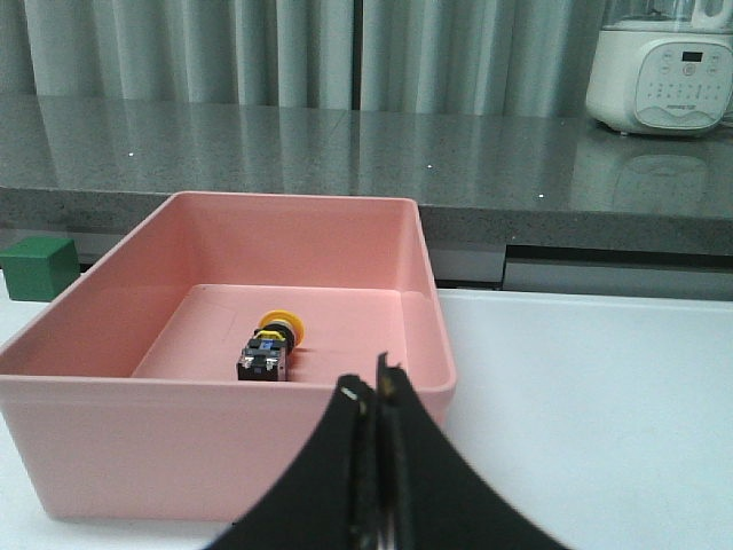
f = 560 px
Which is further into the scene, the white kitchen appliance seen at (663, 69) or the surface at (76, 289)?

white kitchen appliance seen at (663, 69)

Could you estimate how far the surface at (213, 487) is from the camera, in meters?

0.308

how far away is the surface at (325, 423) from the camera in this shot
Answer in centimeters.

9.1

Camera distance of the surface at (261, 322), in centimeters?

46.6

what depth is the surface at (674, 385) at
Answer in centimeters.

46.1

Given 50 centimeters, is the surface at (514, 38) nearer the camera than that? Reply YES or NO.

NO

